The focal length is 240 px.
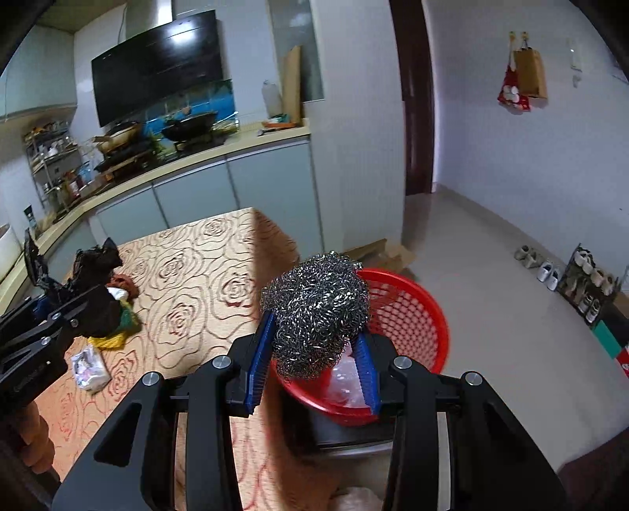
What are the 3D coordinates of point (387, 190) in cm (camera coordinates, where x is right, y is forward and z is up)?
(32.0, 96.7, 28.7)

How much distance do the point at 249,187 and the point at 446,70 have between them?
6.264 feet

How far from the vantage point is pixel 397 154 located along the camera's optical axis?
88.3 cm

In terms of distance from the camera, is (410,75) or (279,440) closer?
(279,440)

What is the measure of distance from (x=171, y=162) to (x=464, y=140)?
208.7cm

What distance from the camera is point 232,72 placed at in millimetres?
1106

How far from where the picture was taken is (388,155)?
0.872m

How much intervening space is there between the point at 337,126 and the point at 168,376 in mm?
845

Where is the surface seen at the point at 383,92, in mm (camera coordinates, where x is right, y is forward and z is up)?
(262, 719, 614)

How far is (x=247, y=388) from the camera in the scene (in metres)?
0.068

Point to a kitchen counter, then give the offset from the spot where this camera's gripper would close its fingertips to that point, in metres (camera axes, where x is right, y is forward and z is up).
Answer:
(203,156), offset (-0.470, 0.771, 0.475)

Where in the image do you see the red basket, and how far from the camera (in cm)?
(413, 315), 30.3 cm

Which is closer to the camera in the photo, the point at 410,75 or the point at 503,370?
the point at 503,370

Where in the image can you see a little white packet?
(91, 368)

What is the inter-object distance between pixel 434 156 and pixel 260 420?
2402 mm

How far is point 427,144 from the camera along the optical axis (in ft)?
6.033

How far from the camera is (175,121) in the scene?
823 mm

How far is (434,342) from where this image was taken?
0.805 ft

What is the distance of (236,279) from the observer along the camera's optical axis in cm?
34.4

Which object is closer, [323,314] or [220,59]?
[323,314]
